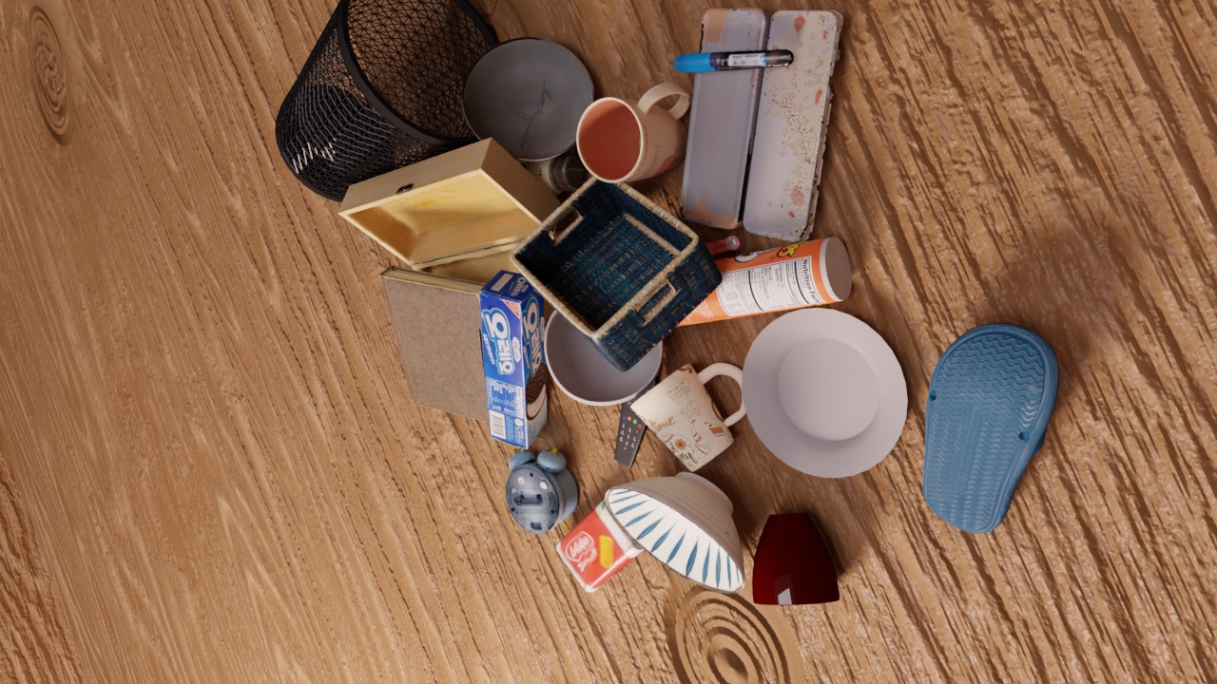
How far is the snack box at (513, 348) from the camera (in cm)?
104.3
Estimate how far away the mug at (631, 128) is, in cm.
89.9
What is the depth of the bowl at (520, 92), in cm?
99.5
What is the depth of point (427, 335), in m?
1.094
